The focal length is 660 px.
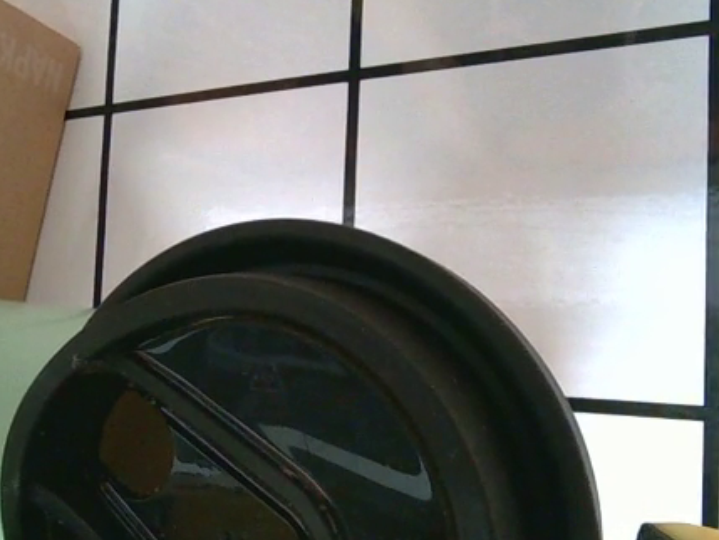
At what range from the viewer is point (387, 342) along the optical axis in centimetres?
7.7

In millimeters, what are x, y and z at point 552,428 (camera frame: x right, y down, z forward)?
(23, 19, 80)

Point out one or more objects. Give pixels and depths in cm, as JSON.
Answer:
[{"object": "black lid", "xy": [295, 480], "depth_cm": 7.9}]

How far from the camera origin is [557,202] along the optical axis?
19.2 centimetres

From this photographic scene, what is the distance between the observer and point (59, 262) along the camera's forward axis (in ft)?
0.82

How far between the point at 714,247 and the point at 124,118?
198 mm

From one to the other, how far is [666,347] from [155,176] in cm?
17.4

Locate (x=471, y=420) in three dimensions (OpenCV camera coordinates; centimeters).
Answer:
(1.3, 1.7, 7.7)

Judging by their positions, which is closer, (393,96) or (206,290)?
(206,290)

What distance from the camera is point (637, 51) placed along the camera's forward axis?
19.1 cm

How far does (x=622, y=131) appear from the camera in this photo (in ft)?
0.62

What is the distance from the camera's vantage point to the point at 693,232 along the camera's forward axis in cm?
18.0

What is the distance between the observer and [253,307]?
3.19 inches

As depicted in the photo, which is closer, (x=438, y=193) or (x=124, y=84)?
(x=438, y=193)

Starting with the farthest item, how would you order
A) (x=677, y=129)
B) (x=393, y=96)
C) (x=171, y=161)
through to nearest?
(x=171, y=161) → (x=393, y=96) → (x=677, y=129)

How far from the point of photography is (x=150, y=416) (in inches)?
3.63

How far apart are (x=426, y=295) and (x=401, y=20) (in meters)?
0.15

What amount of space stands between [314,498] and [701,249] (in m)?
0.14
